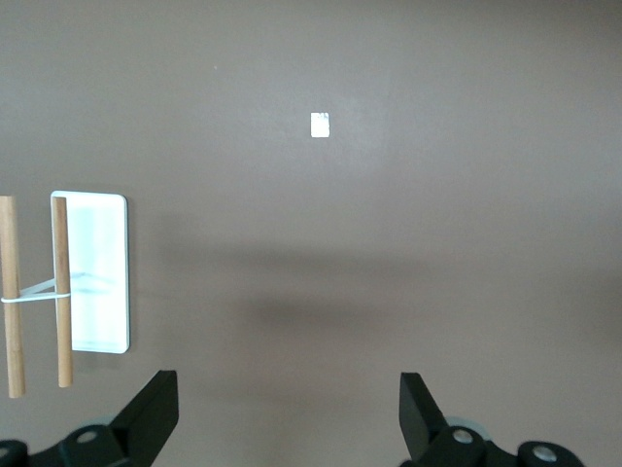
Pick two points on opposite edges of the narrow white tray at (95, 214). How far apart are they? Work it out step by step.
True span: about 24.2 cm
Edges: (89, 193), (92, 351)
Span in pixels = sqrt((92 - 89)^2 + (351 - 193)^2) = 158 px
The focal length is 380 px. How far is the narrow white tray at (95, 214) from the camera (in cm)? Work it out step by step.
Depth = focal length * true span / span in pixels = 380 * 24.2 / 158 = 58.2 cm
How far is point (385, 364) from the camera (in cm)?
57.7
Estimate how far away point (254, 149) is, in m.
0.531
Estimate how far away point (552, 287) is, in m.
0.554
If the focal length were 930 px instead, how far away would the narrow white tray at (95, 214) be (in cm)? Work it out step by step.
Depth = focal length * true span / span in pixels = 930 * 24.2 / 158 = 142.4 cm
